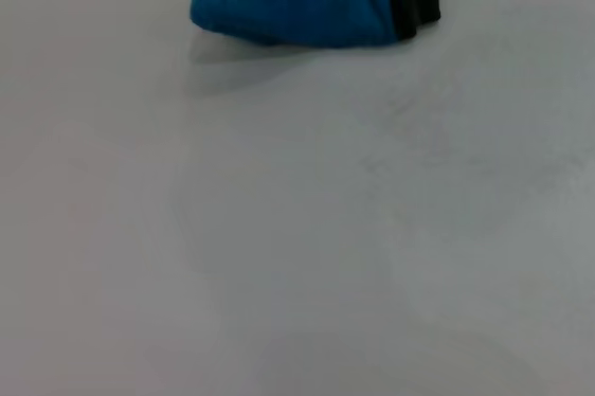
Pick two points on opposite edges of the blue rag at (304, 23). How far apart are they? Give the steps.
Real span ~ 10.6 cm
Edges: (196, 23), (427, 23)
Span in the image = 427 - 196 = 231 px
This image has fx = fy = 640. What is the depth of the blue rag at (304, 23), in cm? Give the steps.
Distance from the camera = focal length * real span / span in the image = 640 * 10.6 / 231 = 29.4 cm
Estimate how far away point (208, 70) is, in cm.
32.1
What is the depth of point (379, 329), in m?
0.249
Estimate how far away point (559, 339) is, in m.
0.236
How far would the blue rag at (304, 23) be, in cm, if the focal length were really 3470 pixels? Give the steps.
Distance from the camera = focal length * real span / span in the image = 3470 * 10.6 / 231 = 159.2 cm
